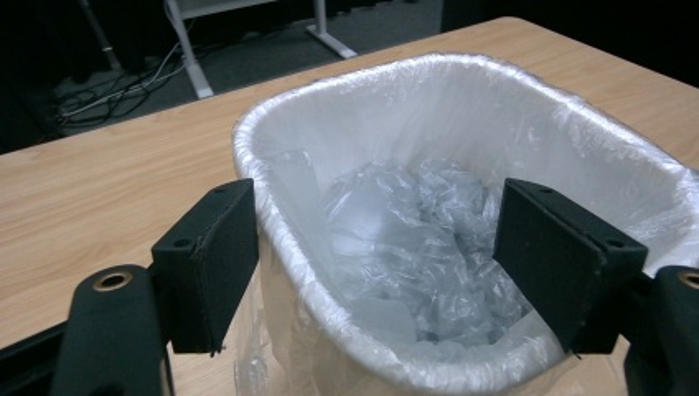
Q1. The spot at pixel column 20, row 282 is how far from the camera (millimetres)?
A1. 263 millimetres

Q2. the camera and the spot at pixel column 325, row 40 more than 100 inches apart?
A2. No

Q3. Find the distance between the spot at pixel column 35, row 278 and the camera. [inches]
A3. 10.4 inches

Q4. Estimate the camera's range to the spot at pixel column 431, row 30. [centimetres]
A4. 214.9 centimetres

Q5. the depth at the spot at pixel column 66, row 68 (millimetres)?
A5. 1765 millimetres

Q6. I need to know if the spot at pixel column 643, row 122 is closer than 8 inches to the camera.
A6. No

